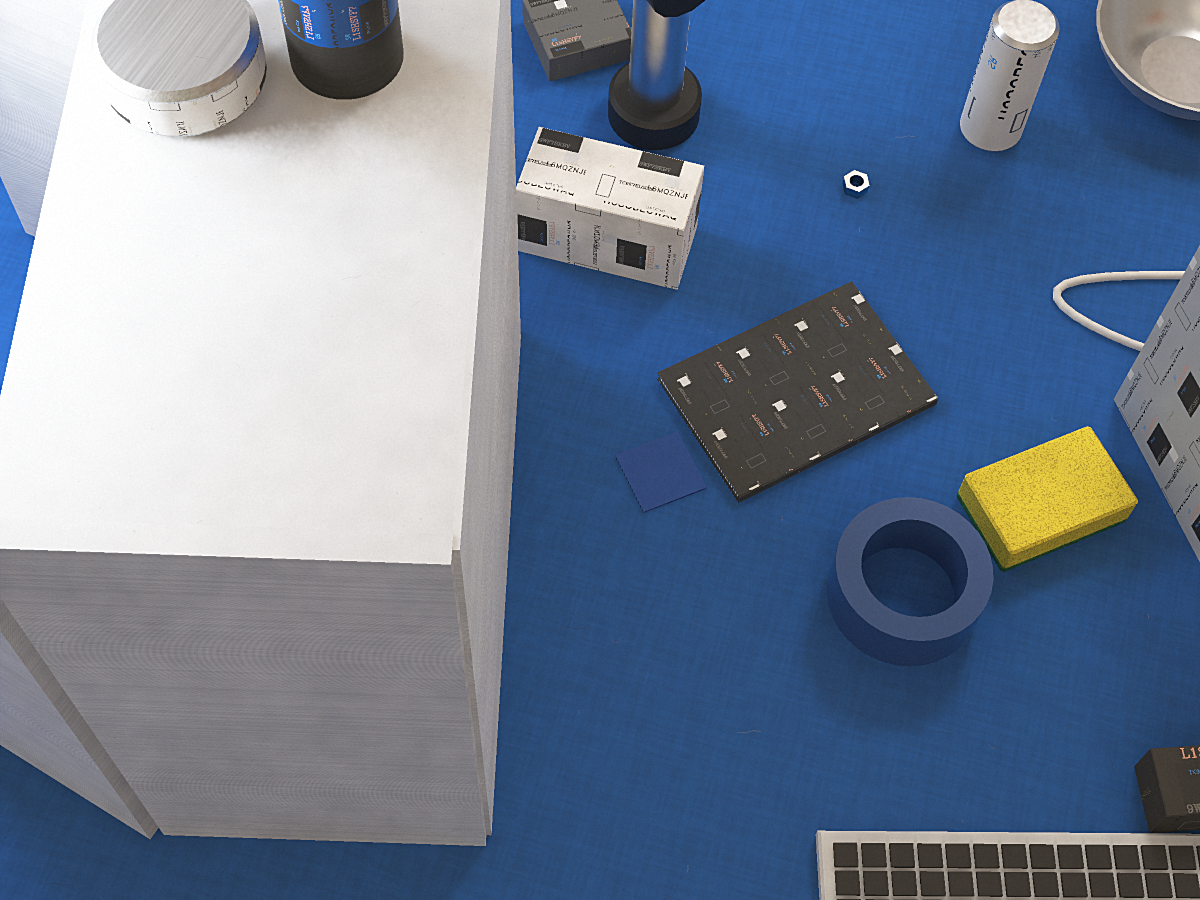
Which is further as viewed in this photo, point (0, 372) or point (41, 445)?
point (0, 372)

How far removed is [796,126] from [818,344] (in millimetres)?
224

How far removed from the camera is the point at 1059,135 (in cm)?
150.0

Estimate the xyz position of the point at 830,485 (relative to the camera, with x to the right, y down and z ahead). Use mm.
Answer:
(175, 27, 1335)

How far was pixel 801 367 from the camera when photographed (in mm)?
1373

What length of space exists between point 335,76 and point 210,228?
0.338 feet

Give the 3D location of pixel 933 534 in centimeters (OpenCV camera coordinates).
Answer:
(24.2, 6.1, 127.9)

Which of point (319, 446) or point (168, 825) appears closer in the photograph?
point (319, 446)

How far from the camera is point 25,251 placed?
1.419 m

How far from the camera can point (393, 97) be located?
3.023ft

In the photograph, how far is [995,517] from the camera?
1.287m

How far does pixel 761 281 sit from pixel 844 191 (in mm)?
116

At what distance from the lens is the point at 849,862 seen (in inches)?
46.48

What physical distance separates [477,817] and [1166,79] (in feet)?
2.912

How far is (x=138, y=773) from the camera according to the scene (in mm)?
1078

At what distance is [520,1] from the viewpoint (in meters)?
1.557

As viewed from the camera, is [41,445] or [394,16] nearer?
[41,445]
